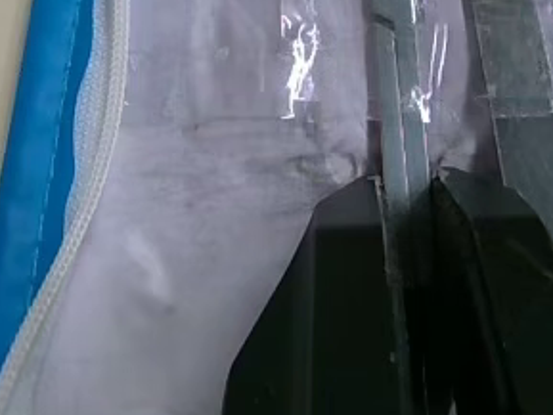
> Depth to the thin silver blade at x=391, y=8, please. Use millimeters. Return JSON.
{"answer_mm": 109}
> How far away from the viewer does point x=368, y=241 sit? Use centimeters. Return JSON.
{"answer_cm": 7.4}
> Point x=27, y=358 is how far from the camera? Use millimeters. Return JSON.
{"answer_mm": 103}
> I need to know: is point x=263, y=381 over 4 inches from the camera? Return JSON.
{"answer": false}
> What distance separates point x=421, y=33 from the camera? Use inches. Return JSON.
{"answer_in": 4.2}
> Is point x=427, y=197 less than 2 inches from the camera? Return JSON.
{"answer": false}
